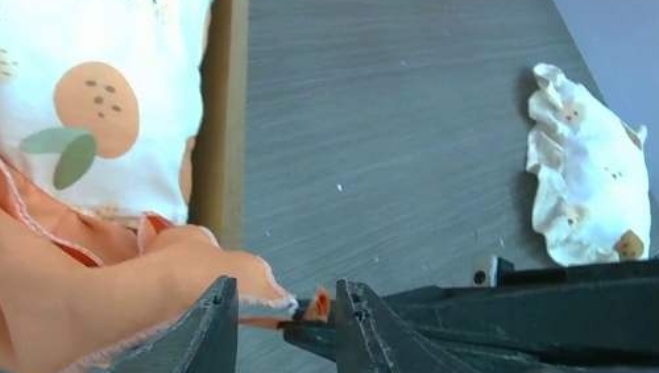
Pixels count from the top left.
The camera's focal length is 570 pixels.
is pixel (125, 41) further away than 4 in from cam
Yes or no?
yes
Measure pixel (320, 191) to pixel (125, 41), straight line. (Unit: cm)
Around 23.6 cm.
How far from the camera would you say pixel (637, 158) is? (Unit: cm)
Roughly 62.5 cm from the viewpoint.
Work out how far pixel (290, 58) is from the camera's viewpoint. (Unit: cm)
Depth: 47.1 cm.
